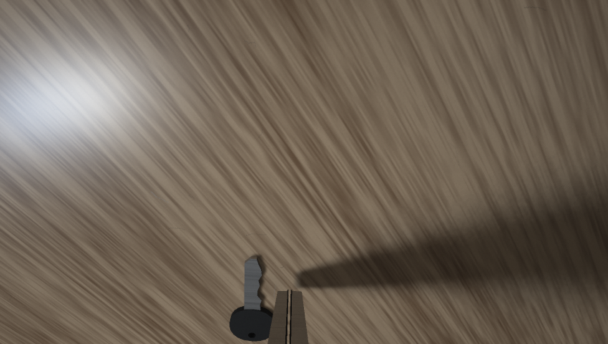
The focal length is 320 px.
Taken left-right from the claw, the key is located 0.7 inches left.
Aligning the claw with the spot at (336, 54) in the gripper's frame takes 0.7 inches right and 4.0 inches up.
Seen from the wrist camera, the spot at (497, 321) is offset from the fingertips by 4.1 inches right.
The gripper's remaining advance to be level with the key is 0.3 inches.
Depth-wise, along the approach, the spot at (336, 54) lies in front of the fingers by 0.2 inches.
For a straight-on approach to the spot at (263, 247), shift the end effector 0.4 inches left and 0.8 inches up.
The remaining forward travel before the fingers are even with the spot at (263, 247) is 0.3 inches.
